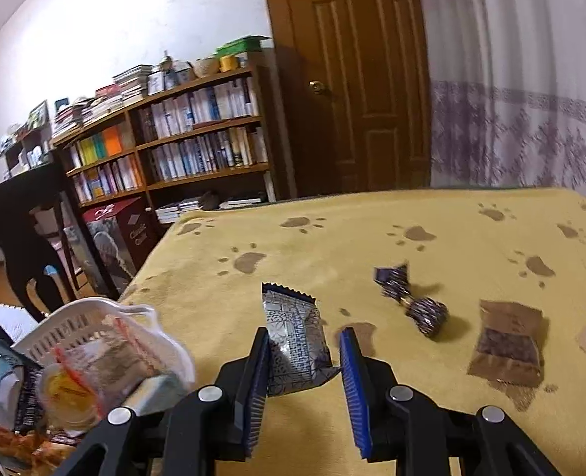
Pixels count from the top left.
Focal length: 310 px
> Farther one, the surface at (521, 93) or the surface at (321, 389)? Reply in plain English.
Of the two, the surface at (521, 93) and the surface at (321, 389), the farther is the surface at (521, 93).
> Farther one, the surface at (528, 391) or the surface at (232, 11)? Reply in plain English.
Of the two, the surface at (528, 391) and the surface at (232, 11), the farther is the surface at (232, 11).
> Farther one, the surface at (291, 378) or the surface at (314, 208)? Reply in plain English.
Of the two, the surface at (291, 378) and the surface at (314, 208), the farther is the surface at (314, 208).
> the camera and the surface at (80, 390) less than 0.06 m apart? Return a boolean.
False
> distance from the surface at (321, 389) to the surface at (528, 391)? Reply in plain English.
The straight-line distance between the surface at (321, 389) and the surface at (528, 391) is 0.169 m.
